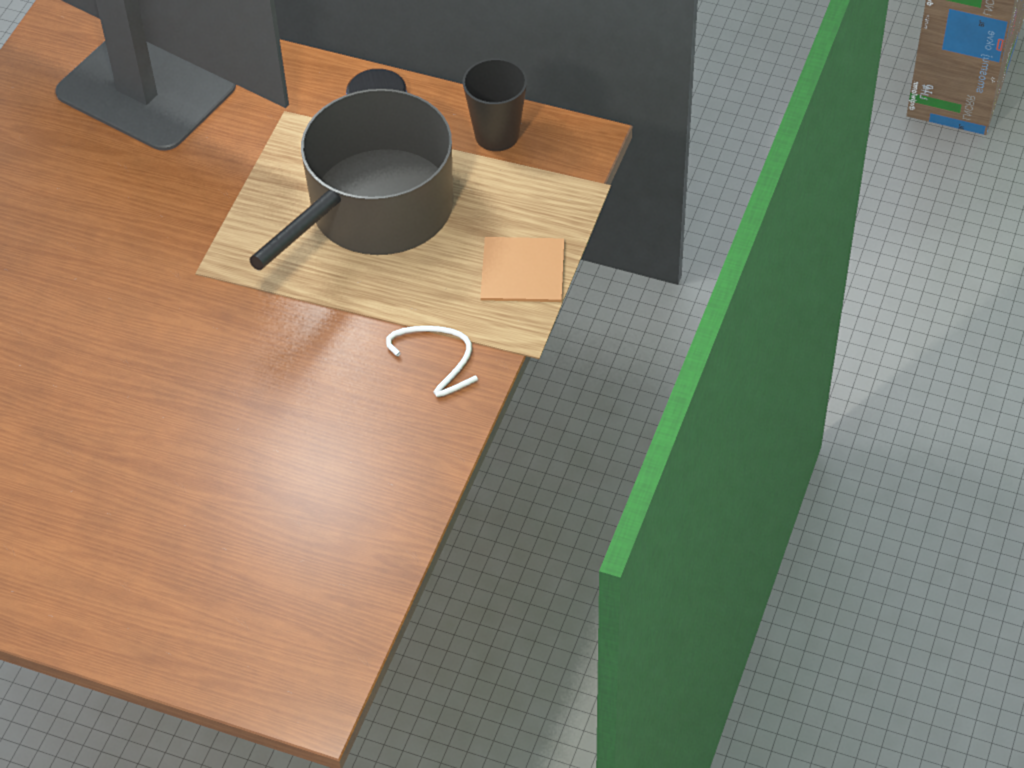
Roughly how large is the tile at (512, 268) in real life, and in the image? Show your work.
Actual span ≈ 10.5 cm
Endpoints: (483, 268), (562, 270)
Apparent span = √((562 - 483)² + (270 - 268)²) = 79 px
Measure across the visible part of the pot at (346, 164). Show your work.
Actual span ≈ 21.4 cm
Endpoints: (338, 98), (357, 252)
Apparent span = √((357 - 338)² + (252 - 98)²) = 155 px
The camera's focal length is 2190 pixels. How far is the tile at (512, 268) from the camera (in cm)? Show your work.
Distance = focal length · actual span / apparent span = 2190 · 10.5 / 79 = 291.1 cm
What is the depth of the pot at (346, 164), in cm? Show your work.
Distance = focal length · actual span / apparent span = 2190 · 21.4 / 155 = 302.4 cm
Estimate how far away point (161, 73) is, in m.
3.14
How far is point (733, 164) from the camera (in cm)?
387.6
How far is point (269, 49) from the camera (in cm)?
286.9
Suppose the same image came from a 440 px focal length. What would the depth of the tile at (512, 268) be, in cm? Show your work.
Distance = focal length · actual span / apparent span = 440 · 10.5 / 79 = 58.5 cm
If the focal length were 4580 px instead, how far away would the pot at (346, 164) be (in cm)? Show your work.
Distance = focal length · actual span / apparent span = 4580 · 21.4 / 155 = 632.3 cm
